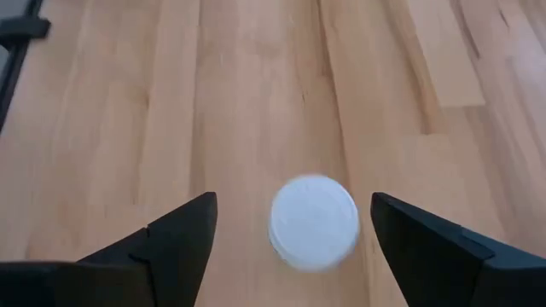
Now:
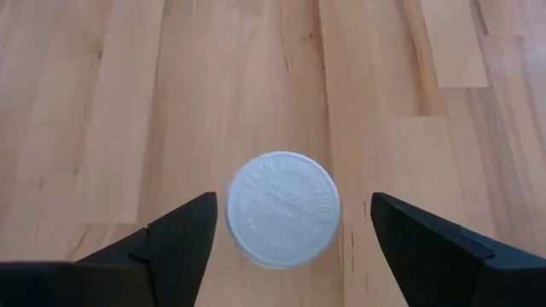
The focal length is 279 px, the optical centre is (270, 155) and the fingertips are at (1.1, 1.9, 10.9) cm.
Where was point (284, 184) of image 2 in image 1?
[311, 202]
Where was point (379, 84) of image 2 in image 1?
[386, 110]
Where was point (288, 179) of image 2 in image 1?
[313, 198]
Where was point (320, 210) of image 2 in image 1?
[341, 220]
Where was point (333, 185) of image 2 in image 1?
[350, 200]
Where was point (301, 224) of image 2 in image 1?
[327, 232]
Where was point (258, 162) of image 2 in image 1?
[289, 186]
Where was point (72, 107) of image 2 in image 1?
[127, 147]
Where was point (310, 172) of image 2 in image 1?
[331, 190]
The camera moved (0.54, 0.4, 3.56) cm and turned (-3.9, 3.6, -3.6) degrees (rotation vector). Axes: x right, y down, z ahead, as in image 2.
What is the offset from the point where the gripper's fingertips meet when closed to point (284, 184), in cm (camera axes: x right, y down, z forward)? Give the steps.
Match in image 1: (311, 202)
Lens distortion: small
Without the rotation = (311, 202) rotated by (3.9, -3.6, 3.6) degrees = (291, 184)
Disparity in x = 291 - 284 = 7 px, too small to triangulate
Depth by eye ≈ 10.5 cm
Right of the camera = (x - centre x) · depth / focal length = (284 - 270) · 10.5 / 279 = 0.5 cm
Down from the camera = (y - centre y) · depth / focal length = (184 - 155) · 10.5 / 279 = 1.1 cm
Offset = (right, down, depth) - fingertips = (0.5, 1.1, 10.5) - (1.1, 1.9, 10.9) = (-0.6, -0.8, -0.4) cm
Between the fingers? yes
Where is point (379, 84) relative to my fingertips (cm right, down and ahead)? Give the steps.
Match in image 1: (386, 110)
Lens distortion: small
Without the rotation = (386, 110) rotated by (3.9, -3.6, 3.6) degrees = (370, 98)
Disparity in y = 98 - 84 = 14 px
Pixels from centre = 98 - 155 = -57 px
Depth = (focal length · move down - pixels from centre · move ahead) / disparity = (279 · 0.4 - (-57) · 3.56) / 14 = (111.6 - (-202.92)) / 14 = 314.52 / 14 = 22.5 cm
Right of the camera = (x - centre x) · depth / focal length = (379 - 270) · 22.5 / 279 = 8.8 cm
Down from the camera = (y - centre y) · depth / focal length = (84 - 155) · 22.5 / 279 = -5.7 cm
Offset = (right, down, depth) - fingertips = (8.8, -5.7, 22.5) - (1.1, 1.9, 10.9) = (7.7, -7.6, 11.6) cm
Between the fingers? no
